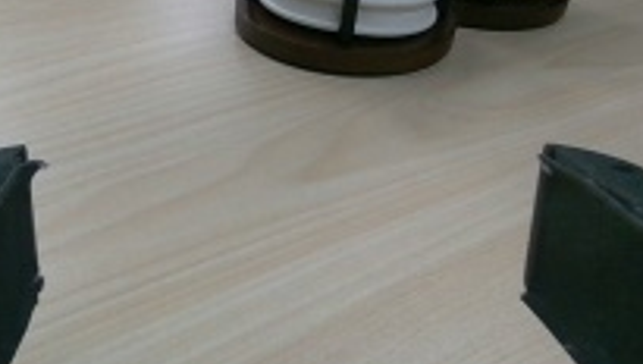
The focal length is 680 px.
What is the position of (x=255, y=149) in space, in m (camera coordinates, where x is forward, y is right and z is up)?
(0.258, -0.026, 0.013)

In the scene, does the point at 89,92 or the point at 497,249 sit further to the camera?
the point at 89,92

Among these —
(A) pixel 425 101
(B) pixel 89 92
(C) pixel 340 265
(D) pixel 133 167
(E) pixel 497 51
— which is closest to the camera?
(C) pixel 340 265

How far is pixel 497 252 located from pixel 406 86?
0.12 metres

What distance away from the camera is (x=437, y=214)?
23.8 centimetres

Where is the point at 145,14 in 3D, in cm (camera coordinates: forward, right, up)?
(36.0, -9.7, 9.2)

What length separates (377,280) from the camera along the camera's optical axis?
206 millimetres

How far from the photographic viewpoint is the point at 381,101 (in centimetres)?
30.4

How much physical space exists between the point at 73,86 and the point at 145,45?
0.180 feet

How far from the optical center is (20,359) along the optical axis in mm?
162

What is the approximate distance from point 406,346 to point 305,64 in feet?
0.55

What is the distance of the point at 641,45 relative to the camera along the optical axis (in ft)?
1.33

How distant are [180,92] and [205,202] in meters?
0.08

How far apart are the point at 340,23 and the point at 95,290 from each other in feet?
0.55

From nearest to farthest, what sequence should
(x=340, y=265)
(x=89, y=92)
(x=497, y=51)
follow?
1. (x=340, y=265)
2. (x=89, y=92)
3. (x=497, y=51)

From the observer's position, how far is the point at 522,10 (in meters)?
0.37

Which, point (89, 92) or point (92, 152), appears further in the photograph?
point (89, 92)

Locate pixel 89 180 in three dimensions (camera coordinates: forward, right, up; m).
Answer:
(0.228, -0.080, 0.000)

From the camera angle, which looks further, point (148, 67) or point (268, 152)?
point (148, 67)

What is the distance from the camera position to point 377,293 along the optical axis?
0.660ft

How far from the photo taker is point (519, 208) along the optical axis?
249 millimetres

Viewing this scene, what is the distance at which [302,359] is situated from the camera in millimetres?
178

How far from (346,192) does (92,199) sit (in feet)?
0.28
